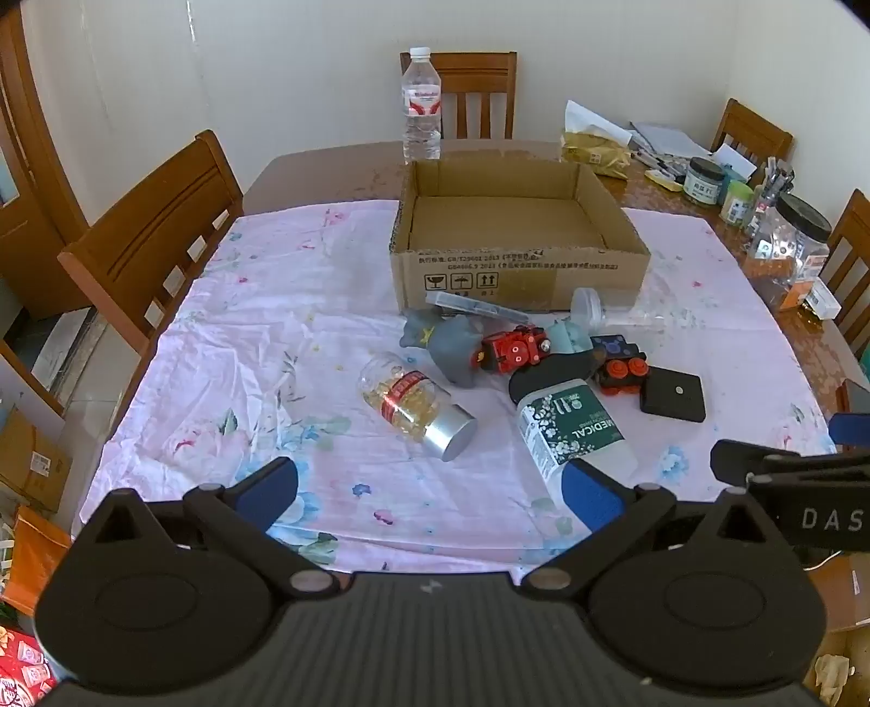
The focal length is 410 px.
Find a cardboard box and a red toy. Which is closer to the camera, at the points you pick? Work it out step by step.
Cardboard box: pixel (511, 231), depth ≈ 49.0 cm
Red toy: pixel (505, 352), depth ≈ 31.8 cm
Compare the depths: 31.8 < 49.0
Closer to the camera: red toy
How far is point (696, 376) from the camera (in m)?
0.336
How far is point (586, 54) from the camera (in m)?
1.051
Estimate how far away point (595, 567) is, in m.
0.062
